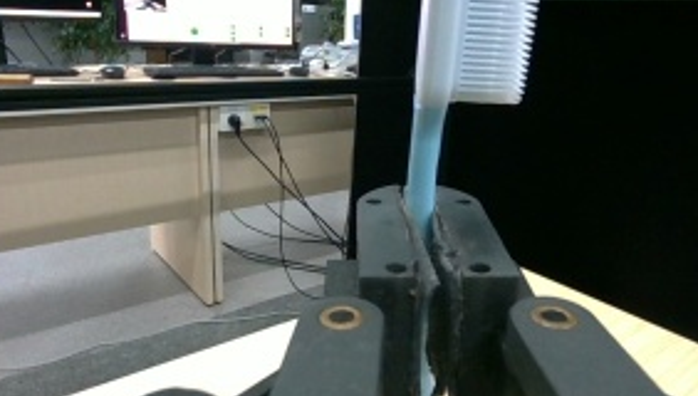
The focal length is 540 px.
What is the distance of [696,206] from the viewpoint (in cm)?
99.8

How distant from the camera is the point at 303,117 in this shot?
161.4 centimetres

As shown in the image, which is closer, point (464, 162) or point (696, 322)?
point (696, 322)

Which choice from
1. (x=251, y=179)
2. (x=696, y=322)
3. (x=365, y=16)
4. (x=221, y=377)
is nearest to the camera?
(x=221, y=377)

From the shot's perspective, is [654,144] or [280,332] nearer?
[280,332]

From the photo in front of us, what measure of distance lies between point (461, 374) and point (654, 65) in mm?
1136

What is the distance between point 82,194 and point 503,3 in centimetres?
145.5

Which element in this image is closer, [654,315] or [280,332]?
[280,332]

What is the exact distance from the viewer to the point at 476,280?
76mm

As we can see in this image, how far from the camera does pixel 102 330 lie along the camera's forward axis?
154.6cm

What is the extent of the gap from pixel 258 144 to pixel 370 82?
0.489 meters

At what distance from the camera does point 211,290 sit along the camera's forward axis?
5.381 ft

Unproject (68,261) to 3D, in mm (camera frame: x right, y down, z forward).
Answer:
(-994, 224, 1934)

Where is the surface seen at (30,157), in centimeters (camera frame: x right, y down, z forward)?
(-74.1, -9.6, 127.2)

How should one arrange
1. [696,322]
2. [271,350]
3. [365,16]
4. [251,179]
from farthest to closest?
1. [251,179]
2. [365,16]
3. [696,322]
4. [271,350]

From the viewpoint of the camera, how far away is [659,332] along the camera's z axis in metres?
0.521

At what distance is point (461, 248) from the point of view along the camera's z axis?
0.085m

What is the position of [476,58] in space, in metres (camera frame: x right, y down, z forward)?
(0.022, -0.024, 0.090)

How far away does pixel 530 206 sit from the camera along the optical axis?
4.159 feet

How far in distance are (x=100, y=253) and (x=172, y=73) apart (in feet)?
3.083

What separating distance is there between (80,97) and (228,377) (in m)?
0.656

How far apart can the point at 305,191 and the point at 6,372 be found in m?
0.918

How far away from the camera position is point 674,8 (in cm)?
97.6
